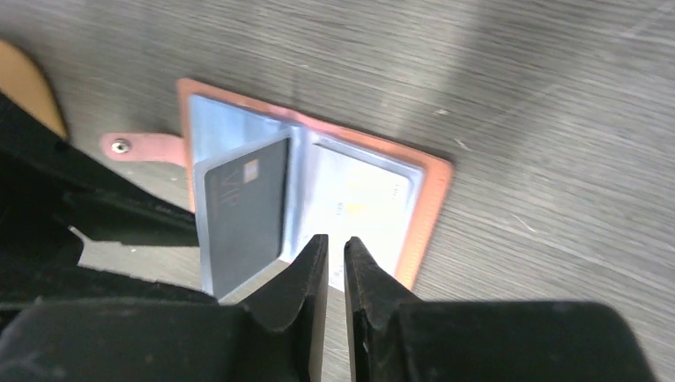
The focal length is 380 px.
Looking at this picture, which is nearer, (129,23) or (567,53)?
(567,53)

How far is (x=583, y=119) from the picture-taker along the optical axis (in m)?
0.146

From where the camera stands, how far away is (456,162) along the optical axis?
17.6 centimetres

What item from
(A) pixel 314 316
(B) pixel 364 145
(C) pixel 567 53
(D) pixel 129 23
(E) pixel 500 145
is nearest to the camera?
(A) pixel 314 316

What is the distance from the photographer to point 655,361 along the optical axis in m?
0.179

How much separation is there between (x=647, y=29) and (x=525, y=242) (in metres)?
0.096

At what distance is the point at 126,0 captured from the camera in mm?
211

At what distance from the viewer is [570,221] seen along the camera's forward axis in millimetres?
166

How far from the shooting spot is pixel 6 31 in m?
0.265

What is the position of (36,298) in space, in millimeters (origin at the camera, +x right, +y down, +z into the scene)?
(-104, 37, 131)

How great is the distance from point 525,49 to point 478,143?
42mm

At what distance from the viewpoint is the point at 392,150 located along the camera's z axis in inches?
7.21

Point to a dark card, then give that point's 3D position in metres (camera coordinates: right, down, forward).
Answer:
[246,210], at (-0.045, 0.010, 0.191)

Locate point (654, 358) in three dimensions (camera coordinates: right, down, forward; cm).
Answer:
(15.3, 8.1, 17.8)

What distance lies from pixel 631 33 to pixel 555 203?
0.070 m

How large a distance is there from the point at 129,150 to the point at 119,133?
12 millimetres

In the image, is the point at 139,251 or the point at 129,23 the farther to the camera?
the point at 139,251

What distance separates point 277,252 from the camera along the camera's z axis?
9.38 inches

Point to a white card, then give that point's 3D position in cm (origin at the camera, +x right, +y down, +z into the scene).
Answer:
[360,202], at (1.2, 0.6, 19.9)
